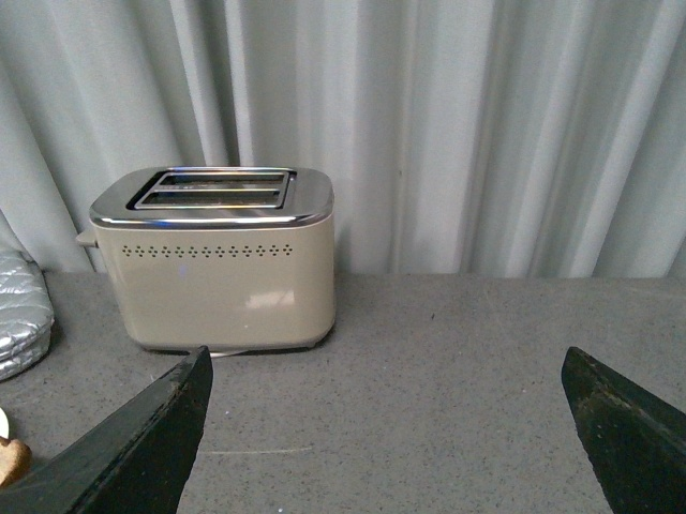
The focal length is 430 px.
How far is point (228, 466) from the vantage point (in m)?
0.38

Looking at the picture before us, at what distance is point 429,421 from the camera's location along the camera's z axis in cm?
42.8

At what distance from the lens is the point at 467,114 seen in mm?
543

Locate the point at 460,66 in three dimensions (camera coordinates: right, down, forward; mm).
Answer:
(142, -239, 518)

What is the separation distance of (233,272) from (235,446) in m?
0.17

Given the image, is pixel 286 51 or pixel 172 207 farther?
pixel 286 51

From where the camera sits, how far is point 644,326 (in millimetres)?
568

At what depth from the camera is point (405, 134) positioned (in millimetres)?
622

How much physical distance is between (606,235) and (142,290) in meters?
0.64

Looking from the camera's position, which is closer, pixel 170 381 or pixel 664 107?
pixel 170 381

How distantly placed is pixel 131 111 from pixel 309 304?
338mm

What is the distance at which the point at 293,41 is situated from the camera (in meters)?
0.56

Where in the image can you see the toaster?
(219, 274)

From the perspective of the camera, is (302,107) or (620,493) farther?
(302,107)

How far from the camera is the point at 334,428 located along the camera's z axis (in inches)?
16.49

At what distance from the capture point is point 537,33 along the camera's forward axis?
529 mm

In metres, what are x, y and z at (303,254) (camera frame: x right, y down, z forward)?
(-0.041, -0.008, 0.437)

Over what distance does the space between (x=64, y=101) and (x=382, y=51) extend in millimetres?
424
